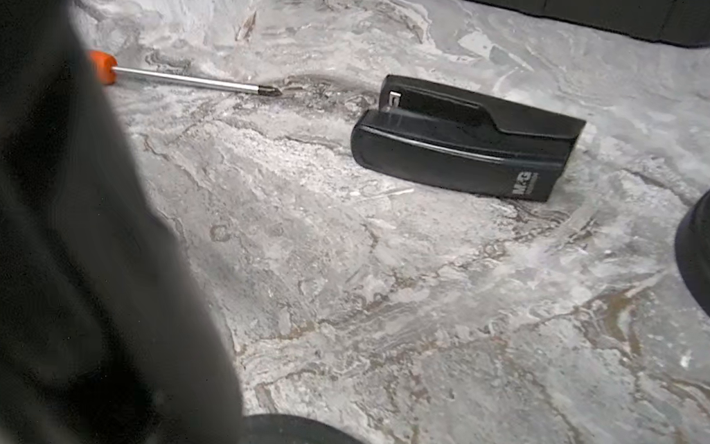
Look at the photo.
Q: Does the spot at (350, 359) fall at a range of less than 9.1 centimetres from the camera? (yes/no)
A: No.
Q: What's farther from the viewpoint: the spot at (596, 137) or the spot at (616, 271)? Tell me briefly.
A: I think the spot at (596, 137).
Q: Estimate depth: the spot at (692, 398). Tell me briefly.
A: Estimated at 20.3 centimetres.
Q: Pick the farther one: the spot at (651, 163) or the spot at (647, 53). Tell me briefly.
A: The spot at (647, 53) is deeper.
